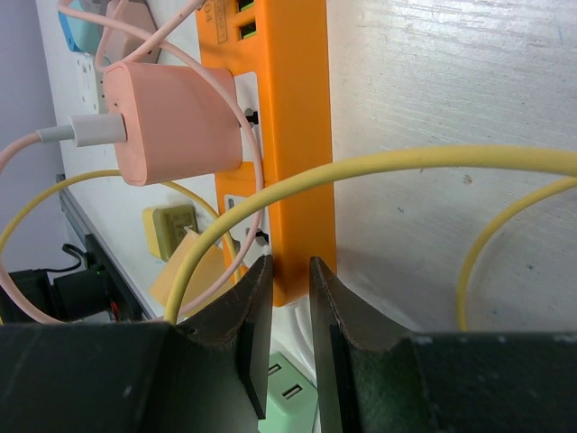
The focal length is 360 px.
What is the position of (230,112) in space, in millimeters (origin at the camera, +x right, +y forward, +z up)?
(-26, 138, 43)

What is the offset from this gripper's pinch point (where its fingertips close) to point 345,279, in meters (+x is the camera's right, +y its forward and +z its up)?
(0.024, 0.014, -0.008)

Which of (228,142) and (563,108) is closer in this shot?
(563,108)

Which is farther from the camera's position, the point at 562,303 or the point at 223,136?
the point at 223,136

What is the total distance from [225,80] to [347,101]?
0.048 metres

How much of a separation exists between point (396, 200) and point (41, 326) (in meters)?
0.119

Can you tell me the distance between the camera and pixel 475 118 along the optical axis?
0.107 metres

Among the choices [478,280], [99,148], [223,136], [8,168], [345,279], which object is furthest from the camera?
[8,168]

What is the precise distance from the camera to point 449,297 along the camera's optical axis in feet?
0.416

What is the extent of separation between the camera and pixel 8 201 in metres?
0.621

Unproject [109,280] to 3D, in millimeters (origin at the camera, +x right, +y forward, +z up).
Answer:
(-248, 469, -78)

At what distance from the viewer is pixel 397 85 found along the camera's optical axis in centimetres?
12.4

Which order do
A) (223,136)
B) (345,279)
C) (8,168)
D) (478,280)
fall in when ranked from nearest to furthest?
(478,280) → (223,136) → (345,279) → (8,168)

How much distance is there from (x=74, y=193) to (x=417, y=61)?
64.4 centimetres

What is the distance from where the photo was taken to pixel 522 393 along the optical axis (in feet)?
0.100

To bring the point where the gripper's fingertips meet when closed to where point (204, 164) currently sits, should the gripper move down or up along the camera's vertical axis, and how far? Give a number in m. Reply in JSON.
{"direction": "up", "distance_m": 0.040}

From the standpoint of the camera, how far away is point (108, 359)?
0.033 meters

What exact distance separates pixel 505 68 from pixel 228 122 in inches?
3.70

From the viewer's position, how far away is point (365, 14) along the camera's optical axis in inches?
4.99

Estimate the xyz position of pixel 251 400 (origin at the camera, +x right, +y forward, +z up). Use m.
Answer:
(-0.012, 0.098, -0.050)

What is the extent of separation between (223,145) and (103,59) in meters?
0.173

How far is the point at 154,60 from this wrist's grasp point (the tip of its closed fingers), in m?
0.198

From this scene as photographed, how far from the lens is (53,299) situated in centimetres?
42.8

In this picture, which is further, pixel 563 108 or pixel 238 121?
pixel 238 121

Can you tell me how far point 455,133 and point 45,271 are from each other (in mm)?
489

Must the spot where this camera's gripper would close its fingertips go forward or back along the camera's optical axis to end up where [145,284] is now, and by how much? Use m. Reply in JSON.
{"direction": "forward", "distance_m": 0.251}

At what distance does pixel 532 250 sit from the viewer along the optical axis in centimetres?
10.4
